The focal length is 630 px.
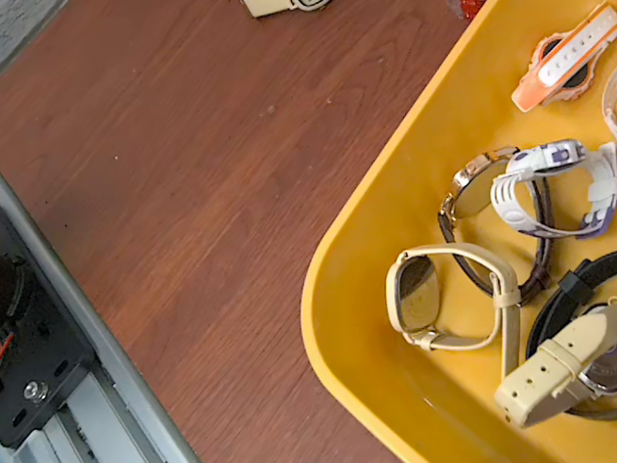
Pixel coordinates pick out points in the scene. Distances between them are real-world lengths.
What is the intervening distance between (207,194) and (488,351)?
22.1 centimetres

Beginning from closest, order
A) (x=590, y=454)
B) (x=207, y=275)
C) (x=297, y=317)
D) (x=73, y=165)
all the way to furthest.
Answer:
(x=590, y=454) → (x=297, y=317) → (x=207, y=275) → (x=73, y=165)

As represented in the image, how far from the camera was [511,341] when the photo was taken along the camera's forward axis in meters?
0.270

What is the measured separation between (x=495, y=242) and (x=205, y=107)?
249 millimetres

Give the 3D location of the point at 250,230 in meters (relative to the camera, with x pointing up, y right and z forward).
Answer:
(0.001, -0.032, 0.405)

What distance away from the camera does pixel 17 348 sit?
450 mm

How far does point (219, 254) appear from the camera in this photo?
41.0 centimetres

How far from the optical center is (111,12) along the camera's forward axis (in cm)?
59.1

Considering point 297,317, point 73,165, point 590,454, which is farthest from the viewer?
point 73,165

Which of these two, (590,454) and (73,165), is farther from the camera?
(73,165)

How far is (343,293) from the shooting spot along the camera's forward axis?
0.294 meters

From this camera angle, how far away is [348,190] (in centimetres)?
38.0

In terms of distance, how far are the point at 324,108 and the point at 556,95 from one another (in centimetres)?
15.5

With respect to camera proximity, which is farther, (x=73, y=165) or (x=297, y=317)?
(x=73, y=165)

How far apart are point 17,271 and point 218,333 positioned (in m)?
0.165

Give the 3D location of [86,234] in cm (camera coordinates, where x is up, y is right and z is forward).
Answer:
(-0.1, -14.7, 48.2)

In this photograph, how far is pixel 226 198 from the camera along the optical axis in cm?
42.7

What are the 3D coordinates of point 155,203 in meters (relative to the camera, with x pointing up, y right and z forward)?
(0.019, -0.097, 0.459)

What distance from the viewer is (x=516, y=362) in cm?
27.1

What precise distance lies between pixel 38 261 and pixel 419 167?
312mm

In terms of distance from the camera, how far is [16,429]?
42.2cm

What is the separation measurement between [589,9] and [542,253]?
130mm
